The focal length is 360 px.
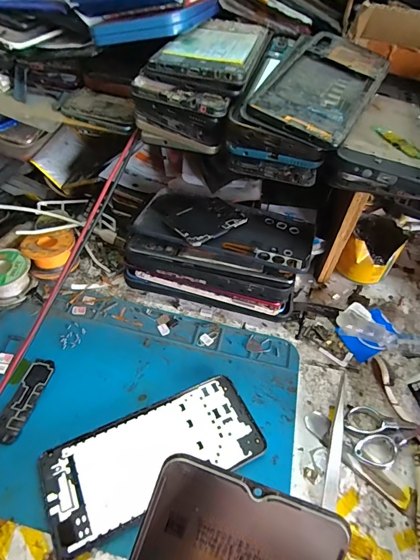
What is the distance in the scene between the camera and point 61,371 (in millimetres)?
324

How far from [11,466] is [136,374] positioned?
4.47 inches

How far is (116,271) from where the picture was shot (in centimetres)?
41.0

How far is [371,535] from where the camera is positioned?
10.26 inches

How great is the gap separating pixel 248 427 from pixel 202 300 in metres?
0.13

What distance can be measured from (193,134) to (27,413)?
10.45 inches

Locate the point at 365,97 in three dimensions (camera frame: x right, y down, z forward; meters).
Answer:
(0.123, -0.145, 0.288)

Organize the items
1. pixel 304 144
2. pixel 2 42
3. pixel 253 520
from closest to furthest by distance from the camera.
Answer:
pixel 253 520, pixel 304 144, pixel 2 42

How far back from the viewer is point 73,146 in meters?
0.47

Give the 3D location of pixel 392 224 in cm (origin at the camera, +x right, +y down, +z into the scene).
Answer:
(20.7, -6.3, 41.3)

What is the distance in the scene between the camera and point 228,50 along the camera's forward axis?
0.28 m

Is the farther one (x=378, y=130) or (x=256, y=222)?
(x=256, y=222)

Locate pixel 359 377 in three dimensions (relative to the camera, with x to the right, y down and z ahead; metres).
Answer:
(0.142, 0.092, 0.345)

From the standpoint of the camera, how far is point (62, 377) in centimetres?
32.0

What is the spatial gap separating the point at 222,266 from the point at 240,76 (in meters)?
0.15

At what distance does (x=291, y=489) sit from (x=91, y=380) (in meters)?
0.19

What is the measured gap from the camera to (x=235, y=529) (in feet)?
0.43

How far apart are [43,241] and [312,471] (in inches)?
13.30

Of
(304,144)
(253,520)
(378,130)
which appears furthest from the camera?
(378,130)

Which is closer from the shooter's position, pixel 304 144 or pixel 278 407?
pixel 304 144

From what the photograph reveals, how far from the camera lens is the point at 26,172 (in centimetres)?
44.6

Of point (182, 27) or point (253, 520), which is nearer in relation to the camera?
point (253, 520)

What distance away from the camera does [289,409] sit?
0.32m
